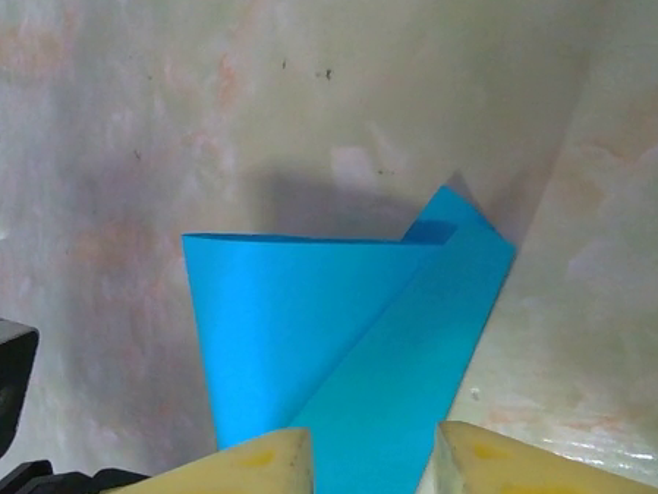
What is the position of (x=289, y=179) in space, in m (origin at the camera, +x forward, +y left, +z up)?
(0.152, 0.010, 0.018)

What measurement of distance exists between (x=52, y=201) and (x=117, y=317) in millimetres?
83

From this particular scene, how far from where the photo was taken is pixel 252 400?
0.440ft

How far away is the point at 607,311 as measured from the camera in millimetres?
95

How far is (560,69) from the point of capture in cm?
9.4

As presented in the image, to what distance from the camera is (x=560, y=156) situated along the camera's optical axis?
0.096 m

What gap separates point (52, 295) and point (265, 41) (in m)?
0.226

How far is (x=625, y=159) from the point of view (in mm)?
89

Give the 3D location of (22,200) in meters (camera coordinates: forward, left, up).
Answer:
(0.331, 0.173, 0.027)

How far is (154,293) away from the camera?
0.222 m

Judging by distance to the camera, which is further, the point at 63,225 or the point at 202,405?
the point at 63,225

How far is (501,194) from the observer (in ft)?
0.348

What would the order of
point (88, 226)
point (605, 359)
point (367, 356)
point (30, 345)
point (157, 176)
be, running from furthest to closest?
point (88, 226) → point (157, 176) → point (30, 345) → point (367, 356) → point (605, 359)

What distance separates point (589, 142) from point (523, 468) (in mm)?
53

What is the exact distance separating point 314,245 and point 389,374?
0.103 ft

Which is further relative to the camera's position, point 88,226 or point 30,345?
point 88,226

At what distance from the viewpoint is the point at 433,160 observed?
0.117 metres

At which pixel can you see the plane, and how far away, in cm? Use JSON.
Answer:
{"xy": [329, 315], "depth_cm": 12.1}
